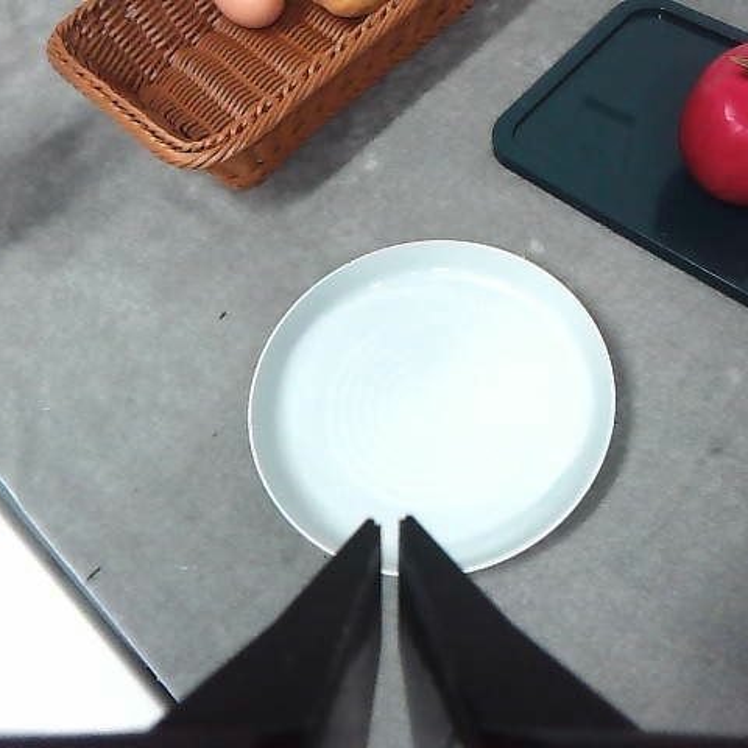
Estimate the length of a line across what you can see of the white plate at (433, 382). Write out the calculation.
Actual span ≈ 18.3 cm
Edge pixels: (250, 413), (613, 398)
Span in pixels = √((613 - 250)² + (413 - 398)²) = 363 px
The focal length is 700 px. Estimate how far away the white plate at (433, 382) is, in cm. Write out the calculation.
Depth = focal length · actual span / span in pixels = 700 · 18.3 / 363 = 35.3 cm
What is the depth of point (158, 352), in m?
0.42
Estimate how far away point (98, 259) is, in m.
0.46
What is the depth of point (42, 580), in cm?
36.5
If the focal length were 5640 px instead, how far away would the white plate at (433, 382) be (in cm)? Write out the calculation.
Depth = focal length · actual span / span in pixels = 5640 · 18.3 / 363 = 284.3 cm
